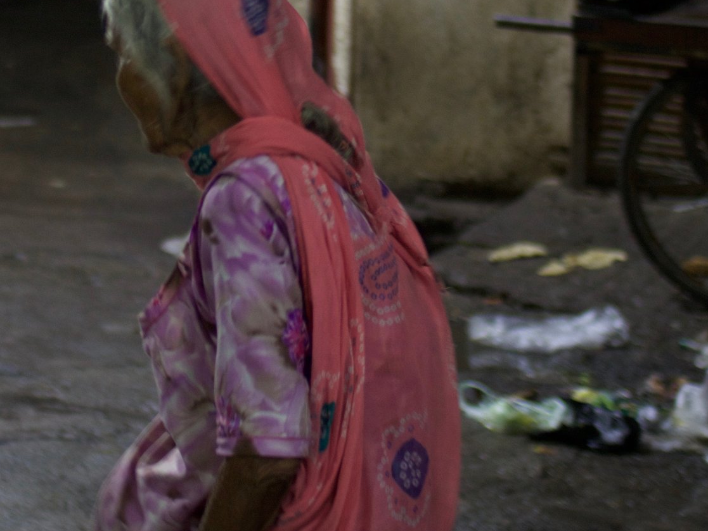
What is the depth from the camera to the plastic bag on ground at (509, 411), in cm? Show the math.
Opposite edges: (459, 401), (570, 422)
Real size parallel to the image plane: about 32.9 cm
Apparent size = sqrt((570 - 459)^2 + (422 - 401)^2) = 113 px
Focal length: about 1660 px
Depth = focal length * real size / apparent size = 1660 * 32.9 / 113 = 483.3 cm
